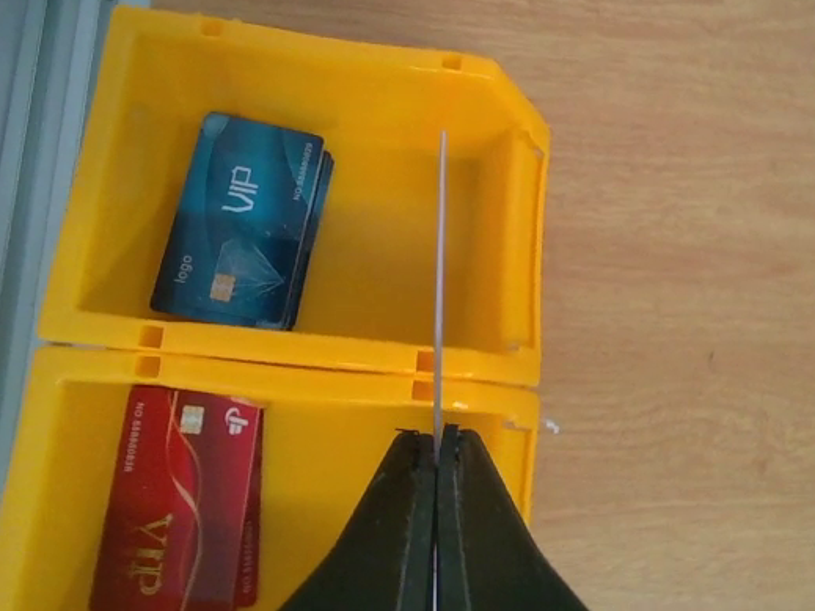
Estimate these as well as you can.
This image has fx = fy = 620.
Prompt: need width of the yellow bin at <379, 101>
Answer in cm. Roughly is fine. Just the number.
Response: 12

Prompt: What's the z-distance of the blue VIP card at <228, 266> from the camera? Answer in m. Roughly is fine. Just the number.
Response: 0.26

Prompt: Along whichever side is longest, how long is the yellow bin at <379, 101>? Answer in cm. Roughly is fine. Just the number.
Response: 18

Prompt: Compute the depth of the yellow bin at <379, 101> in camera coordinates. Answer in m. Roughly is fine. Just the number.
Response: 0.26

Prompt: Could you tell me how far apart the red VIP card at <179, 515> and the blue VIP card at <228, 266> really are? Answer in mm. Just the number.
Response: 103

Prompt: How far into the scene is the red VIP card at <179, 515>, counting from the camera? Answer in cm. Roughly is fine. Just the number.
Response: 25

